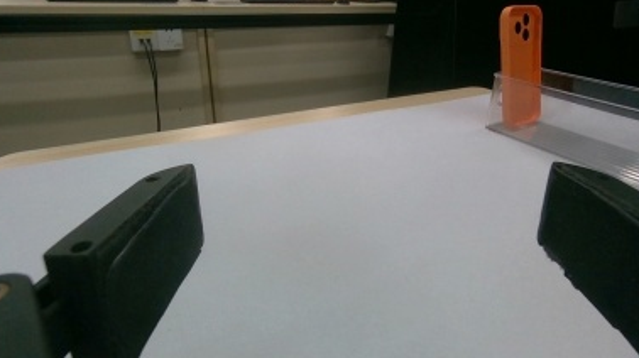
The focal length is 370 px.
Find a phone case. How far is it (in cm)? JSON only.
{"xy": [521, 17], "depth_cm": 45.2}
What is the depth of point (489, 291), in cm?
22.3
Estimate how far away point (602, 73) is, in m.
0.987
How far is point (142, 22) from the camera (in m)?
0.961
